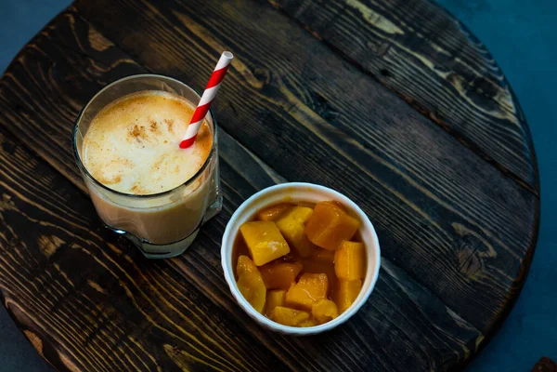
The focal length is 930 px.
What width must the gripper clear to close on the rim of glass @ (133, 194), in inches? Format: JSON
=> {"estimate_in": 3}
Measure the tall drinking glass @ (161, 208) to the white ceramic bowl @ (295, 197), straight line. (in inches) Format: JSON
=> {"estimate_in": 4}
Looking at the picture, what's the actual width of the tall drinking glass @ (161, 208), in inches? Format: JSON
=> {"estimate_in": 3}
